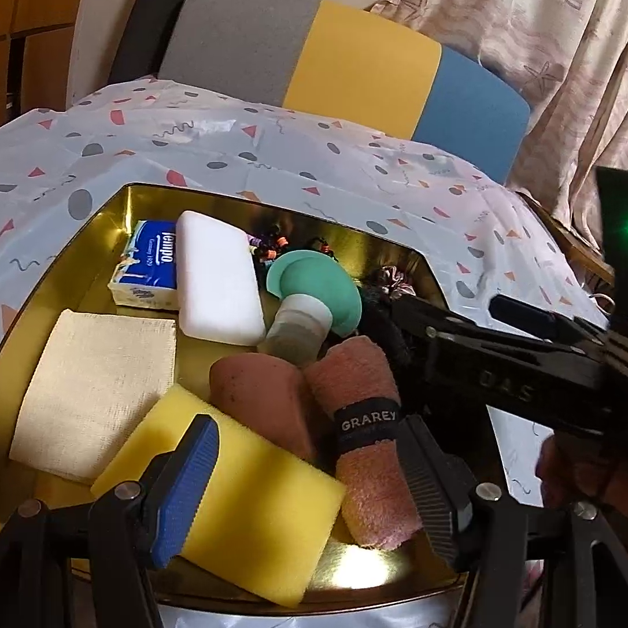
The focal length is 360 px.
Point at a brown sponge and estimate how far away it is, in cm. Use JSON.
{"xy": [262, 390], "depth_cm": 18.0}
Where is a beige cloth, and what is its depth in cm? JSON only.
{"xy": [95, 384], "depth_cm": 17.2}
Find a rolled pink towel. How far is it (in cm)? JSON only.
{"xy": [366, 442], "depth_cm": 17.8}
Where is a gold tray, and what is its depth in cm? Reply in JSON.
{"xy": [25, 338], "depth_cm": 15.1}
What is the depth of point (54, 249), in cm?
25.3
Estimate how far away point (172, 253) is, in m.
0.236
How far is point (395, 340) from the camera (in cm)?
26.1
